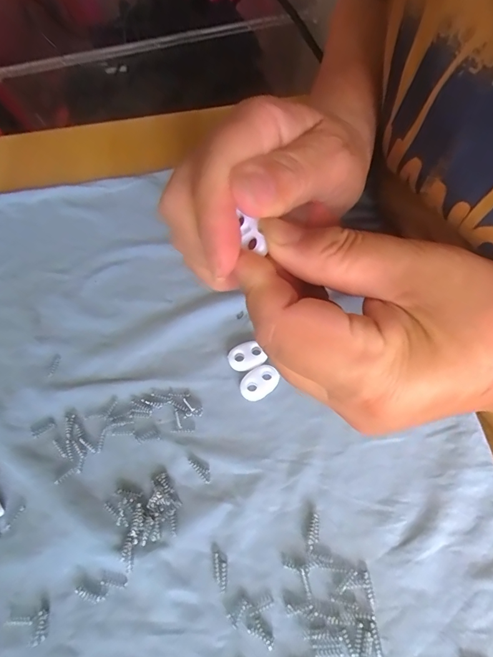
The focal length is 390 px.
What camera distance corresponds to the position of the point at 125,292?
0.814ft

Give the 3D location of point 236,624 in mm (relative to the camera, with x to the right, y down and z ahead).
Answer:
(-4, 125, 162)

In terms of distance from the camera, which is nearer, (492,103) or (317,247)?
(317,247)

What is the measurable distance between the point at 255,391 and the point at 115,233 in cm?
15.2

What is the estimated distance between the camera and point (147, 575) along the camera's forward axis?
171 mm

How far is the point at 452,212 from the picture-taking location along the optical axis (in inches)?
6.98

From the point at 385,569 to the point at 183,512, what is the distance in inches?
3.66

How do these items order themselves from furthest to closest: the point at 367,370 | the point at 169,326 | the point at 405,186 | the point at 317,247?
the point at 169,326 → the point at 405,186 → the point at 317,247 → the point at 367,370

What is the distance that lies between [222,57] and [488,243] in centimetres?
41.8

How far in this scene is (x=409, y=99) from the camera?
194mm

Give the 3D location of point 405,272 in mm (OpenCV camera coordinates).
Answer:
(51, -18, 127)

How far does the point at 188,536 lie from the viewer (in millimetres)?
178

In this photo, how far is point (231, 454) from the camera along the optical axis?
0.644 ft

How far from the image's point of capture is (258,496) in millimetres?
185

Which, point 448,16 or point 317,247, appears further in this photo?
point 448,16

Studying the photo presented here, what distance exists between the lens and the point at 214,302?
23.7 cm

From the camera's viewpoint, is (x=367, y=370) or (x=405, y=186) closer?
(x=367, y=370)

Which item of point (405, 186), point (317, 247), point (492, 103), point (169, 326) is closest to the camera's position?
point (317, 247)

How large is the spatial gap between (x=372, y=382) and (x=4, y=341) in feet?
0.724

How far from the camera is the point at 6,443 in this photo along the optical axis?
203mm

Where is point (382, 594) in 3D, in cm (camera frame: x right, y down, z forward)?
(5.8, 11.3, 16.5)

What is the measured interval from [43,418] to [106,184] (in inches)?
6.93
